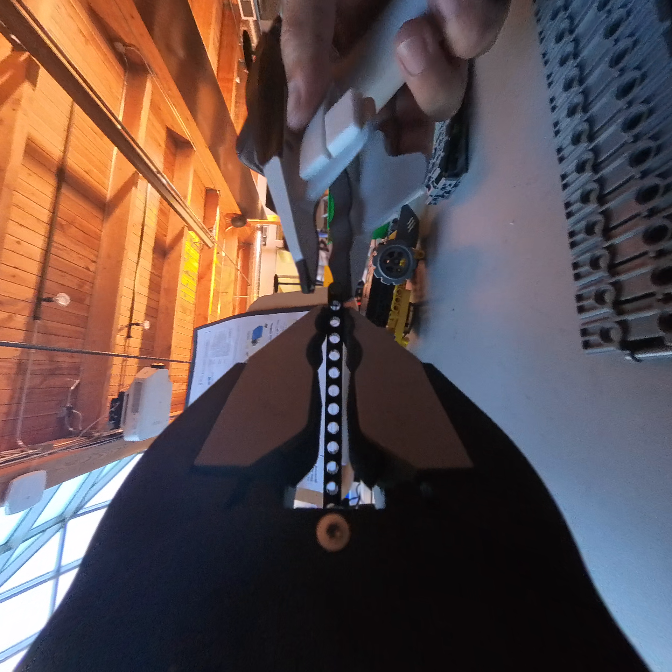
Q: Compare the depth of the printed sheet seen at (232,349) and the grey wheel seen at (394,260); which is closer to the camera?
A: The grey wheel.
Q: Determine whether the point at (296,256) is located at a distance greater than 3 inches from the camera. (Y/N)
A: Y.
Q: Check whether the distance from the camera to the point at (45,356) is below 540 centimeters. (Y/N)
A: Y.
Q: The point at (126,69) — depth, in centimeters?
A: 368.8 centimeters.
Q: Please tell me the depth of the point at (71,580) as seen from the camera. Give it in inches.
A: 161.0 inches.
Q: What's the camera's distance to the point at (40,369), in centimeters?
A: 265.8 centimeters.
